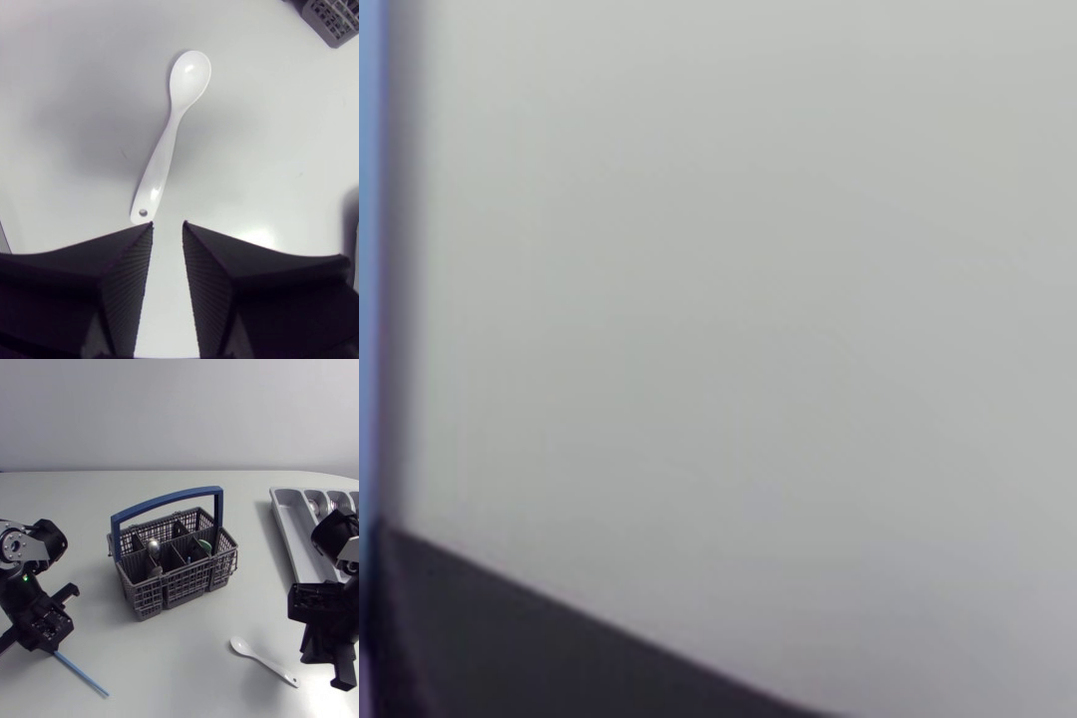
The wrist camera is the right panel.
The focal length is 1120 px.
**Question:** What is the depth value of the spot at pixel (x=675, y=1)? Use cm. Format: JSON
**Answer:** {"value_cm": 11.6}

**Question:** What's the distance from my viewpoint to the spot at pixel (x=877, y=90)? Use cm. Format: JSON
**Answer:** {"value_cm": 12.7}

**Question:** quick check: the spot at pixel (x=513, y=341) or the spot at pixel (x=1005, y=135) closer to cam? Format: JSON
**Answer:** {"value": "spot at pixel (x=513, y=341)"}

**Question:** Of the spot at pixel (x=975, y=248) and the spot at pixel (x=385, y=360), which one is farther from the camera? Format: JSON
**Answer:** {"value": "spot at pixel (x=975, y=248)"}

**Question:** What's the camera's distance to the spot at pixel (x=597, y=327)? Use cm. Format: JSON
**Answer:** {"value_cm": 11.9}

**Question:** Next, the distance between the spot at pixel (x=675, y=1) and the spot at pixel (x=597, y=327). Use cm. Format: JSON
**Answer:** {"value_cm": 3.6}

